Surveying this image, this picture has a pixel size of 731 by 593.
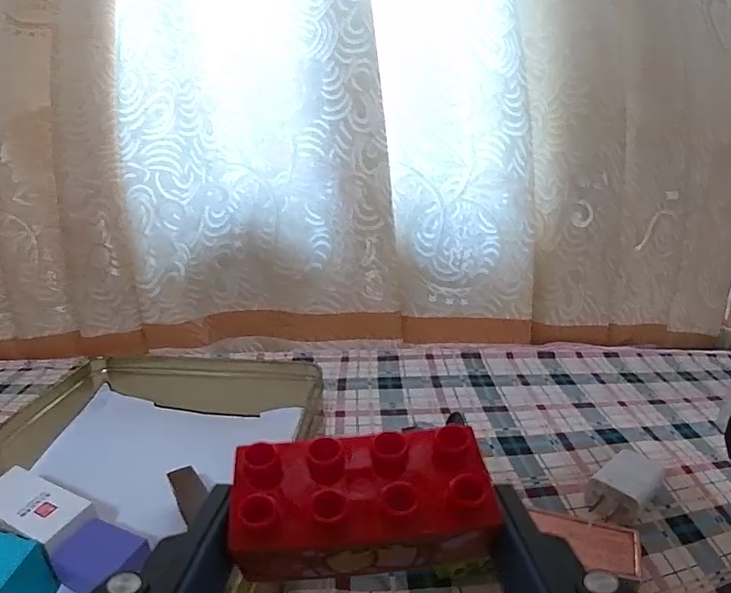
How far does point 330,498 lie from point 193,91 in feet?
1.454

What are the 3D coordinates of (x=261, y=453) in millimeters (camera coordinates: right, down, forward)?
(-25, 37, 103)

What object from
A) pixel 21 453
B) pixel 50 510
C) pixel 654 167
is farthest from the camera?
pixel 654 167

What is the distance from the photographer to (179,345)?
0.471 metres

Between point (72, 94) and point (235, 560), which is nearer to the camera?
point (235, 560)

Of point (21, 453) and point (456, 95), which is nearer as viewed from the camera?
point (21, 453)

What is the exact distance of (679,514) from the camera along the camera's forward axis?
0.215m

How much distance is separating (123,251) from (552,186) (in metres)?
0.449

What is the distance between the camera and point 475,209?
0.443 m

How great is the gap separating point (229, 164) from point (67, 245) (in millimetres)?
196

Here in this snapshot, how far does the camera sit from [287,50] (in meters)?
0.398

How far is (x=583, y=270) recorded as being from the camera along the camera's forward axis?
1.559ft

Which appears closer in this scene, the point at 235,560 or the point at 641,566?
the point at 235,560

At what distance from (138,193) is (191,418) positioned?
23.1cm

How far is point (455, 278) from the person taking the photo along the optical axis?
470mm

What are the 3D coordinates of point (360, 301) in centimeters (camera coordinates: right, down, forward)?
(-0.5, 0.5, 47.6)

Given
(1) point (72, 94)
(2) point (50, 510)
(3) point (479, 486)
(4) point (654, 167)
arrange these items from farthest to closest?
1. (4) point (654, 167)
2. (1) point (72, 94)
3. (2) point (50, 510)
4. (3) point (479, 486)

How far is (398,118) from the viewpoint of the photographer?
42.3 centimetres

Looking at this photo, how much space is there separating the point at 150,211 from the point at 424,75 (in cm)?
29.1

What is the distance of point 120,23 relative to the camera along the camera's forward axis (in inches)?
13.89

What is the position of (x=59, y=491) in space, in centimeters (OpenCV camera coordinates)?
(-16.8, 9.8, 19.4)

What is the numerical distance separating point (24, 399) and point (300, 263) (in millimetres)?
318

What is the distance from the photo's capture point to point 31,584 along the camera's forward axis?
0.135 metres
